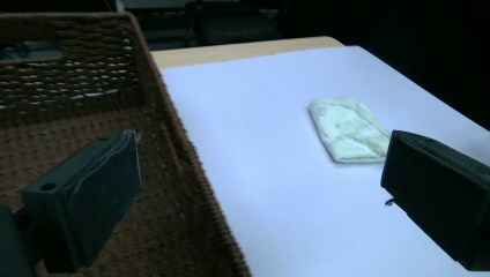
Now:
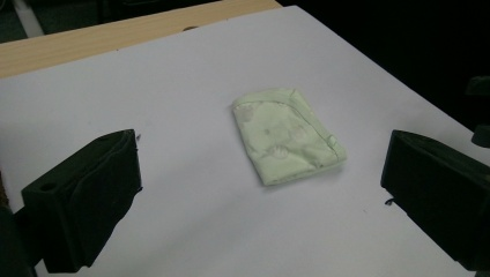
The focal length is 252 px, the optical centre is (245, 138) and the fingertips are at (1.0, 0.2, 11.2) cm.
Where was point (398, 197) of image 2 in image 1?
[447, 88]
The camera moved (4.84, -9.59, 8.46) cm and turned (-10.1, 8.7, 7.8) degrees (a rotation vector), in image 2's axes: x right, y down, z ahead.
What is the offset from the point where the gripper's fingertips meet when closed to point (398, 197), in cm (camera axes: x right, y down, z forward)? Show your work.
Same point in image 1: (447, 88)
Lens distortion: small
Corrected for the turn = (447, 88) rotated by (10.1, -8.7, -7.8) degrees = (389, 23)
Disparity in y = 23 - 197 = -174 px
Pixels from centre = 23 - 138 = -115 px
Depth = (focal length · move down - pixels from centre · move ahead) / disparity = (252 · (-9.59) - (-115) · 8.46) / (-174) = (-2416.68 - (-972.9)) / (-174) = -1443.78 / (-174) = 8.3 cm
Right of the camera = (x - centre x) · depth / focal length = (398 - 245) · 8.3 / 252 = 5.0 cm
Down from the camera = (y - centre y) · depth / focal length = (197 - 138) · 8.3 / 252 = 1.9 cm
Offset = (right, down, depth) - fingertips = (5.0, 1.9, 8.3) - (1.0, 0.2, 11.2) = (4.0, 1.7, -2.9) cm
If I closed now, would that point be between the fingertips? maybe
